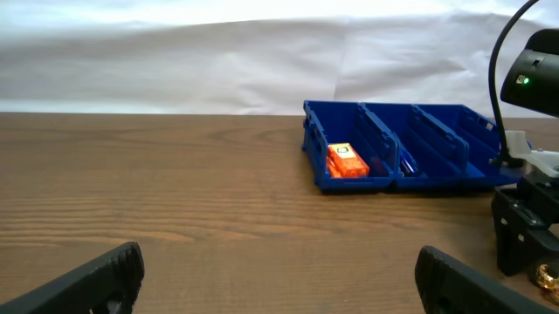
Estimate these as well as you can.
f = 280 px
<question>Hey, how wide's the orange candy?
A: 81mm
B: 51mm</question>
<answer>B</answer>
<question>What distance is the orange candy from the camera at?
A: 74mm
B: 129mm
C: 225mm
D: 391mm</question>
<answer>D</answer>
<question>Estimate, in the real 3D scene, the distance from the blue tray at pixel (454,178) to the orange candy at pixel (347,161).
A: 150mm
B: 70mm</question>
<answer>A</answer>
